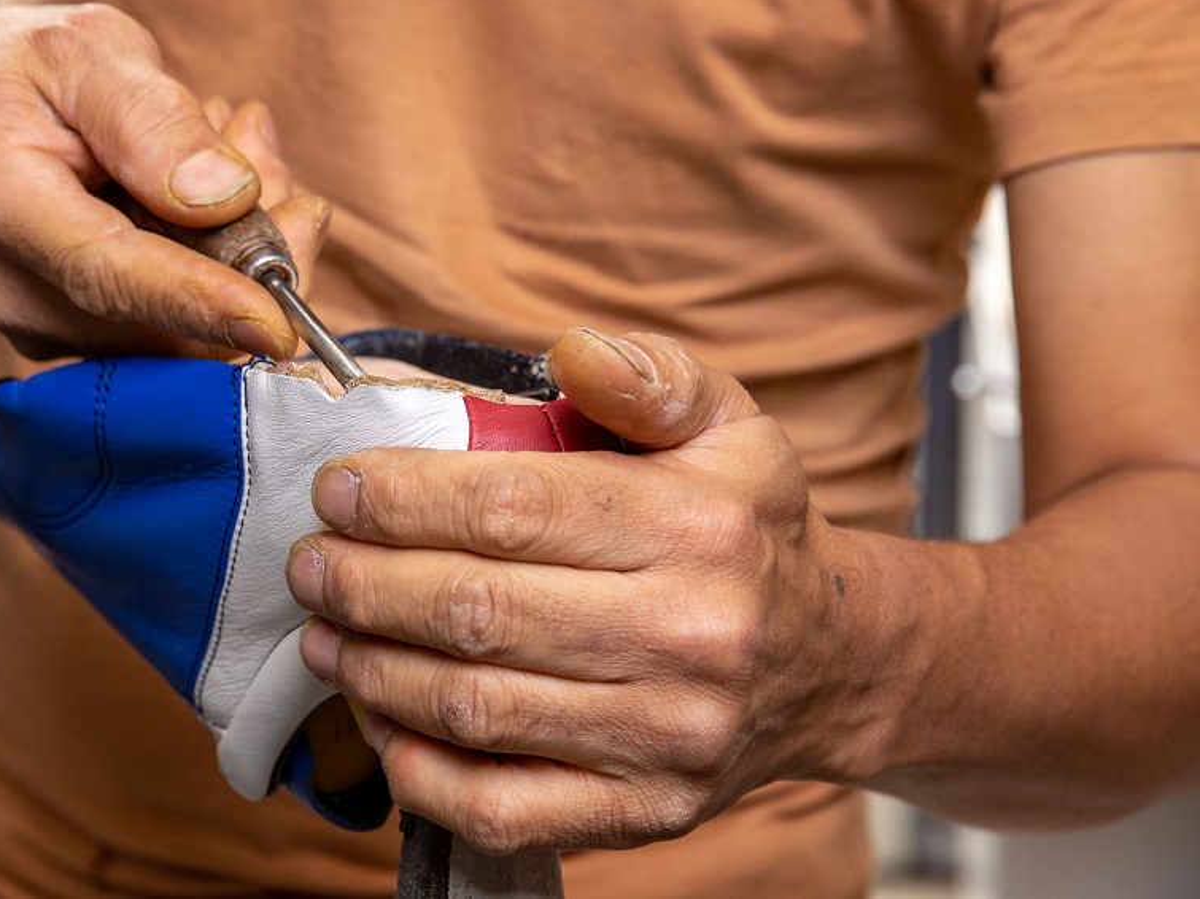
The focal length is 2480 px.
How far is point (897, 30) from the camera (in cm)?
67.6
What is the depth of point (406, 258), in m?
0.687
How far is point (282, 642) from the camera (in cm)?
56.3
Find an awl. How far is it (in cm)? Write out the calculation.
Location: (263, 267)
Edges: (123, 194), (364, 372)
Span in pixels = √((364 − 123)² + (372 − 194)²) = 300 px
Real span ≈ 7.0 cm
Distance = focal length × real span ÷ span in pixels = 2480 × 7.0 ÷ 300 = 57.9 cm
